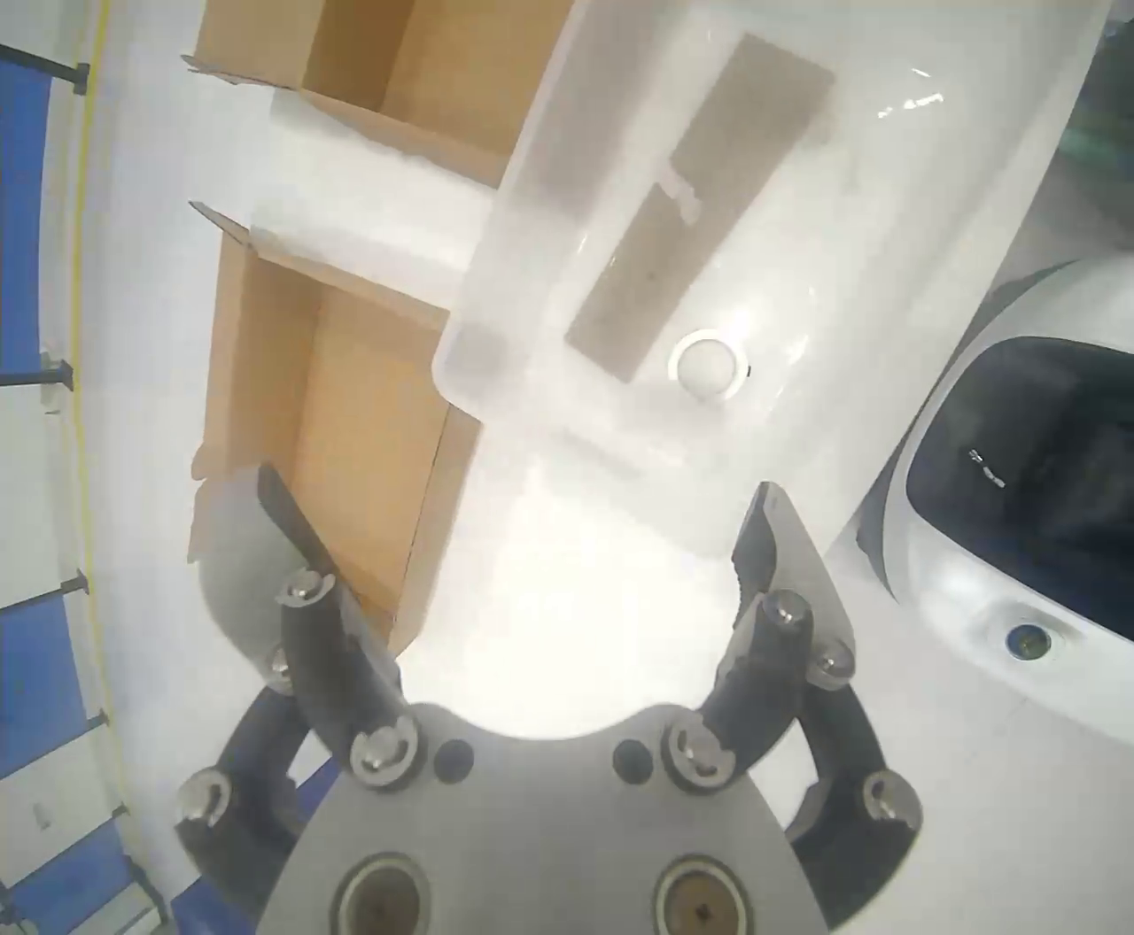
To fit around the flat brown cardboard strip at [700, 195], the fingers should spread 5.6 centimetres.
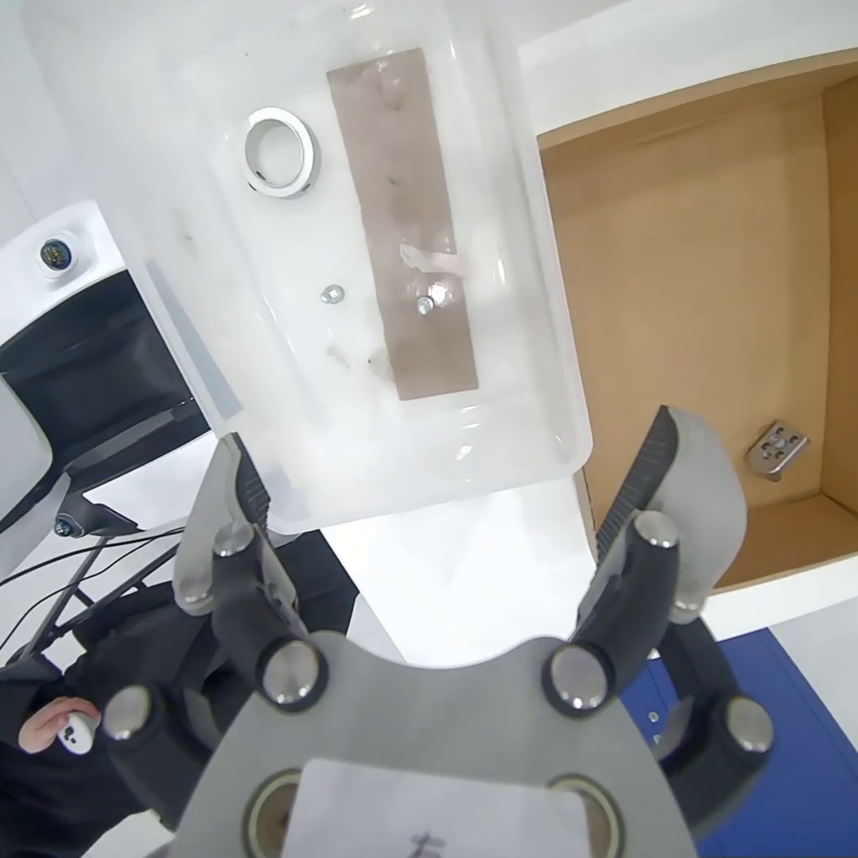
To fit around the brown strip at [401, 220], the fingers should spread 5.7 centimetres.
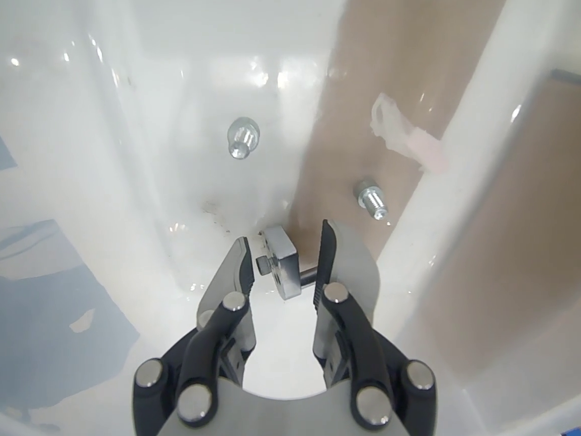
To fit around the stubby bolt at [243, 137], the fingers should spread 1.3 centimetres.
